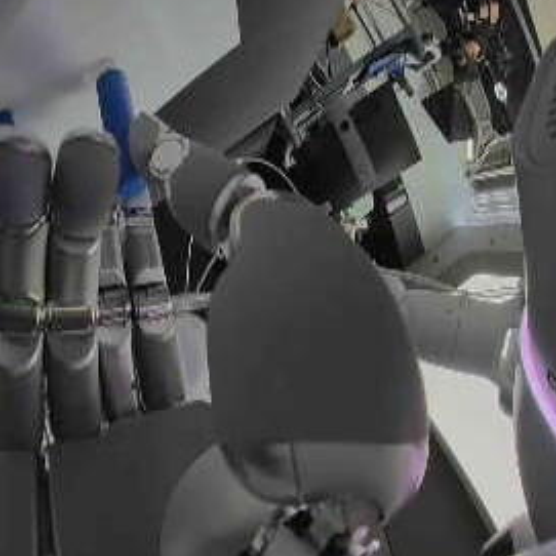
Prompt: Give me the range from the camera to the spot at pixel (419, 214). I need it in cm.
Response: 307.5 centimetres.

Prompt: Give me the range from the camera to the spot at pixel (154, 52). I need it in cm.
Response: 12.3 centimetres.

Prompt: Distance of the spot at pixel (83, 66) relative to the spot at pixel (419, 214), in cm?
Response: 348.8 centimetres.

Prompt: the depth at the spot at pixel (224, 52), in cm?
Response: 18.4 centimetres.

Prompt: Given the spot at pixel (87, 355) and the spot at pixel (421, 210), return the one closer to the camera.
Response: The spot at pixel (87, 355).

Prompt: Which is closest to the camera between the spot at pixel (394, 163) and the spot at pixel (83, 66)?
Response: The spot at pixel (83, 66).

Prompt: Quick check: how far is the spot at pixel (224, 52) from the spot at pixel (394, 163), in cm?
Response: 106.8 centimetres.

